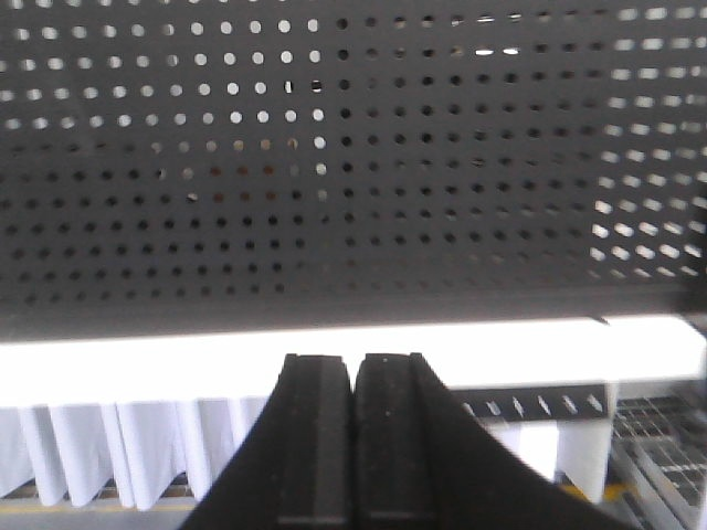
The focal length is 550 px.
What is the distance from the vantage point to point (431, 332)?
0.37 metres

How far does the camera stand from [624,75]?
1.082ft

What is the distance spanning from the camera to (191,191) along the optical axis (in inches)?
13.48

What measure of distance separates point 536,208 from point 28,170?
12.47 inches

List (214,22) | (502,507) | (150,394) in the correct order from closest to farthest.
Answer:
(502,507) < (214,22) < (150,394)

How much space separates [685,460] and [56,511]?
1389mm

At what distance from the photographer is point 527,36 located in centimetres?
32.0

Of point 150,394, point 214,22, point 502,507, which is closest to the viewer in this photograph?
point 502,507

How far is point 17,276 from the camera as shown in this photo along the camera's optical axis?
1.173ft

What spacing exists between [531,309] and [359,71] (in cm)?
19.5

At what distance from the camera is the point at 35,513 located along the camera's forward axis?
1270mm

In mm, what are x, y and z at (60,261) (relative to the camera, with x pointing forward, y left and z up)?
(355, 188, -9)

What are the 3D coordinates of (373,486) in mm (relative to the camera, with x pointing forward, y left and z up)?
(74, -3, -32)

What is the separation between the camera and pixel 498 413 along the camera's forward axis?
355mm

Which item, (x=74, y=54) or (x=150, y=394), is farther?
(x=150, y=394)

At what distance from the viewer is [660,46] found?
12.84 inches

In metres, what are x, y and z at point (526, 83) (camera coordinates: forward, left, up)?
(0.328, -0.103, 0.098)

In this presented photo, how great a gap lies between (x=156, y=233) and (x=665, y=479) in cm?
115.6

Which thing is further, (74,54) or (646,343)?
(646,343)

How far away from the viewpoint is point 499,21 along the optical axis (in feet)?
1.04

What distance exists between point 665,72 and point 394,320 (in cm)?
22.6

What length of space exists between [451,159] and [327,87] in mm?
88

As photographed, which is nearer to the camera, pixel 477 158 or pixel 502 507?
pixel 502 507
